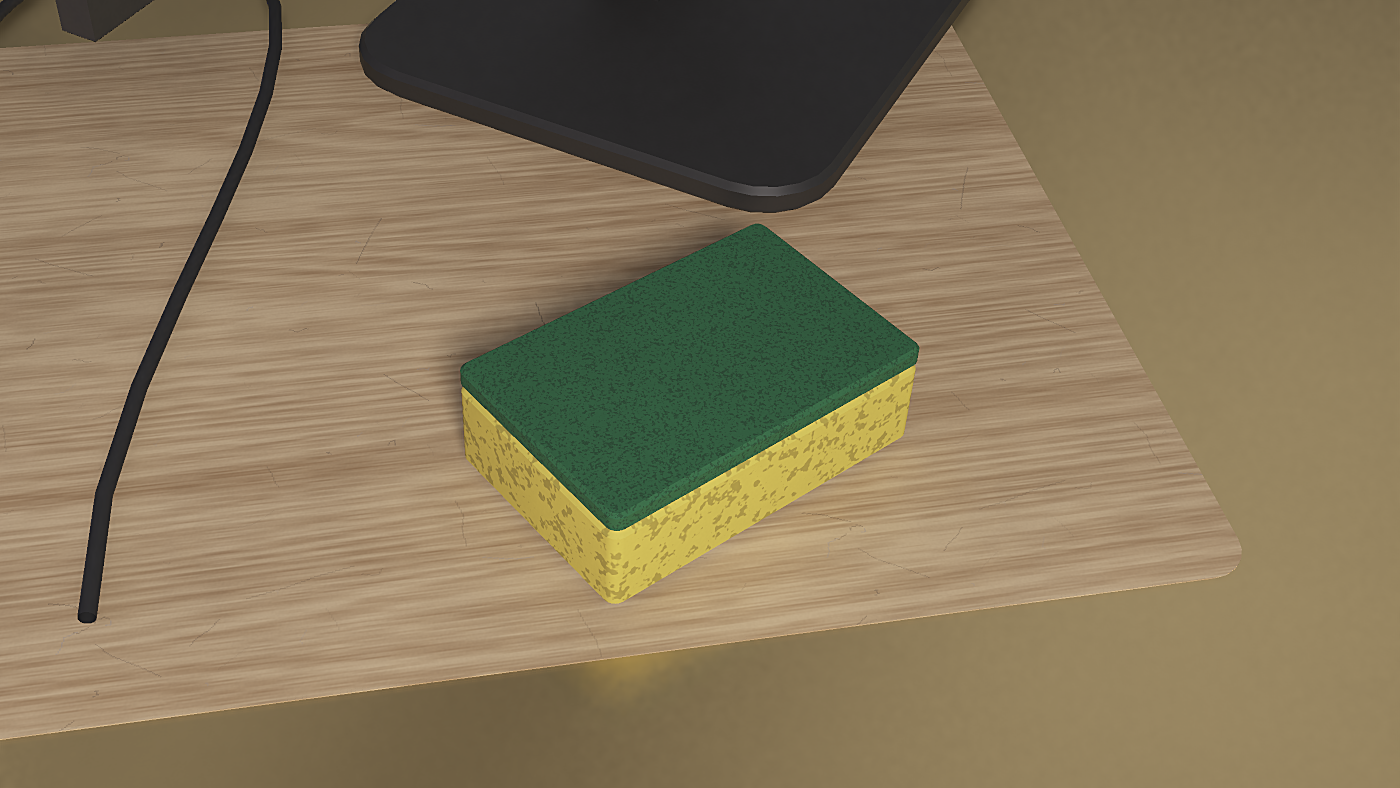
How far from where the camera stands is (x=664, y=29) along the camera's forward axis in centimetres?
60.2

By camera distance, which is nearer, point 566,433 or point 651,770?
point 651,770

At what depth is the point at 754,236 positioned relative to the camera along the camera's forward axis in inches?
19.16

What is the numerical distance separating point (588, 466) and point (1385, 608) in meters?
0.20

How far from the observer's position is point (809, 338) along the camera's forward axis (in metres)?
0.46

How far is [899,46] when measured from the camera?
0.60 metres

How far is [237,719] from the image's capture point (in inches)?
15.94

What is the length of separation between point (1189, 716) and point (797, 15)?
29.5 cm

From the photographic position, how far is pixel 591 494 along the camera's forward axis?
16.33 inches

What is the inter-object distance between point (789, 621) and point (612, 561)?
4.7 cm

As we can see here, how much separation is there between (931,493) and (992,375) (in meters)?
0.05

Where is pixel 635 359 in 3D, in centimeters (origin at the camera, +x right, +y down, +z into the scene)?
(-1.6, -0.9, 44.9)

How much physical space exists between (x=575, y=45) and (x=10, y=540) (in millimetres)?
251

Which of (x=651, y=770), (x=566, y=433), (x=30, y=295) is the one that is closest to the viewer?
(x=651, y=770)

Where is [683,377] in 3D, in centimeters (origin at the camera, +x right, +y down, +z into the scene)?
(-0.4, -0.4, 44.5)

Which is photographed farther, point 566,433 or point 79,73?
point 79,73

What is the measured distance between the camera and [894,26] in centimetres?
61.1

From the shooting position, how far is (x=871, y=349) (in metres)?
0.46

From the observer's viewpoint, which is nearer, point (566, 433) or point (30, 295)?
point (566, 433)

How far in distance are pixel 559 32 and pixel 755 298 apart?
0.17 m

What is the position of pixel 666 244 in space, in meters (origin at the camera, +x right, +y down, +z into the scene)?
(-0.010, -0.045, 0.535)

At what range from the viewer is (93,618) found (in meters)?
0.42

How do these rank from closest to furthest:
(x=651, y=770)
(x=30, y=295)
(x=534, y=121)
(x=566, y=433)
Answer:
(x=651, y=770), (x=566, y=433), (x=30, y=295), (x=534, y=121)
